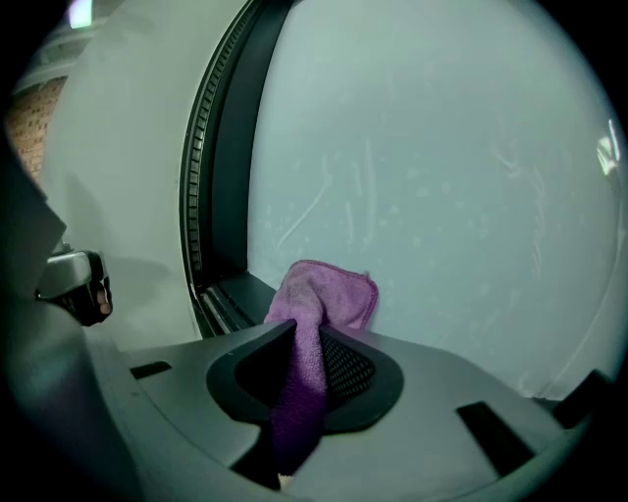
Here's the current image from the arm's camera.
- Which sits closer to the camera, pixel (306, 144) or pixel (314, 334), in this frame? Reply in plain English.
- Closer: pixel (314, 334)
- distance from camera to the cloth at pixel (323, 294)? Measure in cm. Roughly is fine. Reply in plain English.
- Somewhere near 12cm.
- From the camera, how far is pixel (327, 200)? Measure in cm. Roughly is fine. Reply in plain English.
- About 12cm from the camera.
